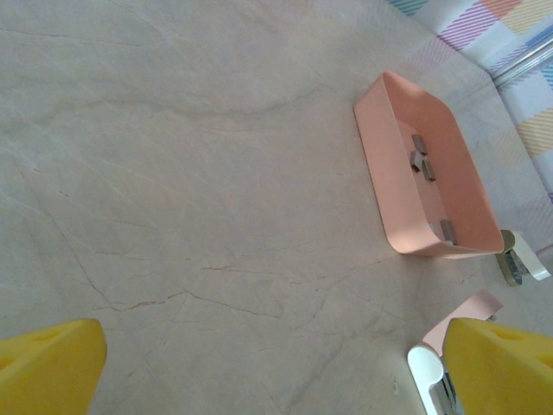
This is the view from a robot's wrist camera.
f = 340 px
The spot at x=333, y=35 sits 0.395m from the camera.
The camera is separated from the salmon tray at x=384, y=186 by 0.301m.
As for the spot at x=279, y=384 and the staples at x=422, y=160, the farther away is the staples at x=422, y=160.
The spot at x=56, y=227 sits 0.154m from the camera.
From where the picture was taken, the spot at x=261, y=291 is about 0.203m away.
